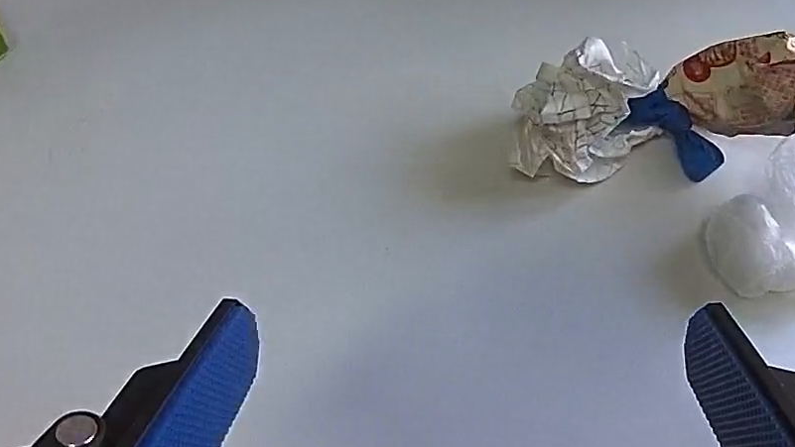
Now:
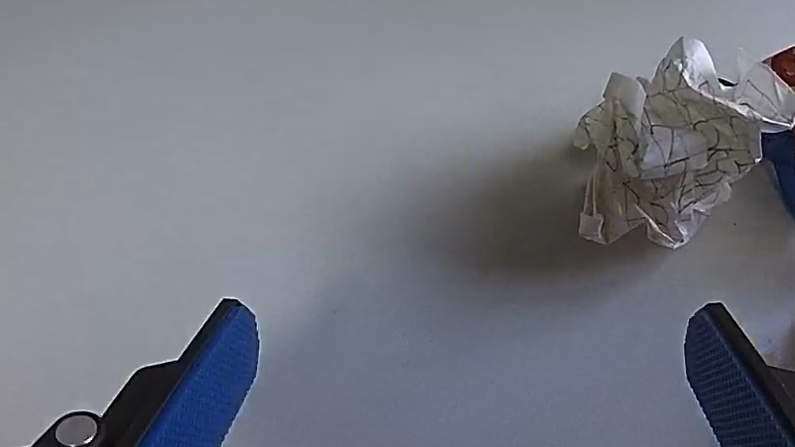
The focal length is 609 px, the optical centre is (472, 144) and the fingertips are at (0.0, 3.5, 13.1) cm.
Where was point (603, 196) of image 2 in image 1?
[524, 139]
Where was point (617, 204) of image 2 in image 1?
[533, 144]
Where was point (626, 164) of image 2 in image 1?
[536, 116]
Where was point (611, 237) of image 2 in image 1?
[530, 170]
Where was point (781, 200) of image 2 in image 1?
[680, 164]
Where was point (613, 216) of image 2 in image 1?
[530, 152]
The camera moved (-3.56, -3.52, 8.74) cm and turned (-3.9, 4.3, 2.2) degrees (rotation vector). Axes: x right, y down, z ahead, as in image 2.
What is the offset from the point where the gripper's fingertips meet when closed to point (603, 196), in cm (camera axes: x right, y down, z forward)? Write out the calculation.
Match in image 1: (524, 139)
Lens distortion: small
Corrected for the turn = (524, 139) rotated by (3.9, -4.3, -2.2) degrees = (477, 96)
Disparity in x = 477 - 603 = -126 px
Pixels from centre = 477 - 472 = 5 px
Depth = (focal length · move right - pixels from centre · move ahead) / disparity = (609 · (-3.56) - 5 · 8.74) / (-126) = (-2168.04 - 43.7) / (-126) = -2211.74 / (-126) = 17.6 cm
Right of the camera = (x - centre x) · depth / focal length = (603 - 472) · 17.6 / 609 = 3.8 cm
Down from the camera = (y - centre y) · depth / focal length = (196 - 144) · 17.6 / 609 = 1.5 cm
Offset = (right, down, depth) - fingertips = (3.8, 1.5, 17.6) - (0.0, 3.5, 13.1) = (3.8, -2.0, 4.5) cm
Would closing now pinch that exact spot? no
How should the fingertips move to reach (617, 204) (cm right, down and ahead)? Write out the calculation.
Match in image 1: (533, 144)
Lens distortion: small
Corrected for the turn = (533, 144) rotated by (3.9, -4.3, -2.2) degrees = (486, 101)
Disparity in x = 486 - 617 = -131 px
Pixels from centre = 486 - 472 = 14 px
Depth = (focal length · move right - pixels from centre · move ahead) / disparity = (609 · (-3.56) - 14 · 8.74) / (-131) = (-2168.04 - 122.36) / (-131) = -2290.4 / (-131) = 17.5 cm
Right of the camera ≈ 4.3 cm
Down from the camera ≈ 1.8 cm
Offset = (right, down, depth) - fingertips = (4.3, 1.8, 17.5) - (0.0, 3.5, 13.1) = (4.3, -1.7, 4.4) cm
Would closing now pinch that exact spot? no
